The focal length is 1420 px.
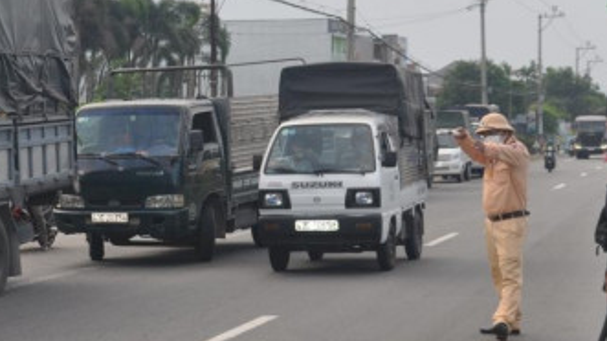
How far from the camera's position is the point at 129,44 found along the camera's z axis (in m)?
58.2

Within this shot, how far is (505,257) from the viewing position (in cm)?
1183

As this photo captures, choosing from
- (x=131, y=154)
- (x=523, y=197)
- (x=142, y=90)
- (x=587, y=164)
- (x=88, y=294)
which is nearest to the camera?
(x=523, y=197)

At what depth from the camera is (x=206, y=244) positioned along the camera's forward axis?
19.4m

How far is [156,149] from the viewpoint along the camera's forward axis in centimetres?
1902

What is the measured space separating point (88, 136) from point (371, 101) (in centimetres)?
466

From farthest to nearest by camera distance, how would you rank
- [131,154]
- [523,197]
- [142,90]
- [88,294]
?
[142,90]
[131,154]
[88,294]
[523,197]

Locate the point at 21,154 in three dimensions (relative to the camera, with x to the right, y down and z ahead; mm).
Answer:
(-3195, -173, 15933)

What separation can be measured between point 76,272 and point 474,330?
748 centimetres

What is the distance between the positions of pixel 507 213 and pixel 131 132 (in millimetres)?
8495

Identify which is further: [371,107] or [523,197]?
[371,107]

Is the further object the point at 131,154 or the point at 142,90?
the point at 142,90

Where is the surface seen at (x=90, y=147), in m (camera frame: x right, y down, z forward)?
(-2.91, -0.31, 19.30)

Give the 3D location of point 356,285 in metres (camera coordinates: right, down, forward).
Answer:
(0.60, 1.30, 16.24)

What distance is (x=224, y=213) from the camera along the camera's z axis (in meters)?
20.5

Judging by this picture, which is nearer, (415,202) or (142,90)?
(415,202)

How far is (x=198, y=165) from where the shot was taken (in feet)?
63.1

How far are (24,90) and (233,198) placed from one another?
16.7 ft

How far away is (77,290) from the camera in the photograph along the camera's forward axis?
52.6ft

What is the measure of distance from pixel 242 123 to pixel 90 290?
6.34 meters

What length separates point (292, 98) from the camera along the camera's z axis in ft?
73.6

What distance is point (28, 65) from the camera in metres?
16.5

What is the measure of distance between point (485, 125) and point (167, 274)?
21.6ft
